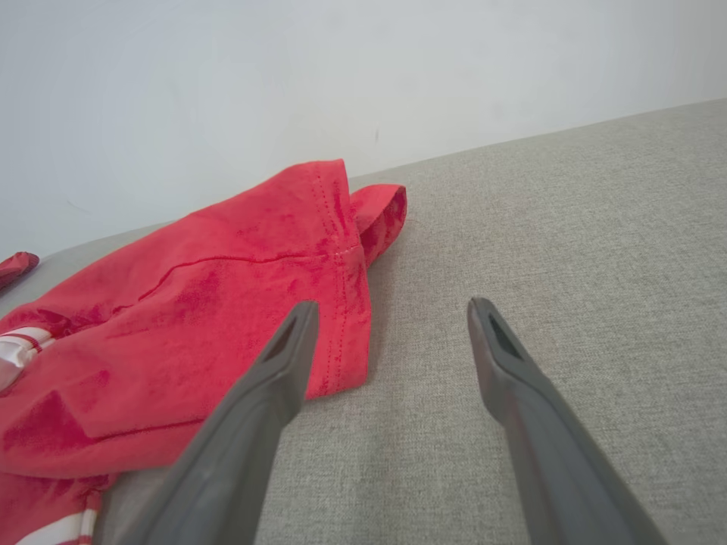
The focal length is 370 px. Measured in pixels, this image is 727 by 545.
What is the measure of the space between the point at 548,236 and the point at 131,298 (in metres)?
0.26

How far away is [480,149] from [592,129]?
109mm

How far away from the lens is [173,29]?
55.8 centimetres

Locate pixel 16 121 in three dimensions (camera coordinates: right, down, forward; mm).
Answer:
(-580, -252, 675)

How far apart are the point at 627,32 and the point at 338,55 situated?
386mm

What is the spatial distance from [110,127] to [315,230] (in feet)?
2.11

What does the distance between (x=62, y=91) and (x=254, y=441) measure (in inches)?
31.01

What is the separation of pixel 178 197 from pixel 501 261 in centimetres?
65.0

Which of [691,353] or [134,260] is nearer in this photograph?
[691,353]

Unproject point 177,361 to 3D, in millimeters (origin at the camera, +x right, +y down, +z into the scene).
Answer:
(-89, 43, 185)

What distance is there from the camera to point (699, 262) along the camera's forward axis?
166mm

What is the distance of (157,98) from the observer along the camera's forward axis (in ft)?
2.02

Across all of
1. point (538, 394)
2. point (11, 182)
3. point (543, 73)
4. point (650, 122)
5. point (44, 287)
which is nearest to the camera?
point (538, 394)

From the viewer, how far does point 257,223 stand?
0.20 m

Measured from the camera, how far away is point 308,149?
616mm

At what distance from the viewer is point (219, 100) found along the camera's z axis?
60.1 cm

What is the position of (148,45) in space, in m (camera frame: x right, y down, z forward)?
(-0.306, -0.325, 0.576)

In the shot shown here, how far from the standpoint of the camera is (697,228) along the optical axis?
185 millimetres

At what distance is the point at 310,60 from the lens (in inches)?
21.61

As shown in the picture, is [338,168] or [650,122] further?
[650,122]

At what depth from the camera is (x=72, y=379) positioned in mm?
194

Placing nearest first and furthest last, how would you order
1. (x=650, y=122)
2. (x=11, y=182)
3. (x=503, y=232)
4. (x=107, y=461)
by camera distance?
(x=107, y=461) < (x=503, y=232) < (x=650, y=122) < (x=11, y=182)

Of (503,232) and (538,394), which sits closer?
(538,394)
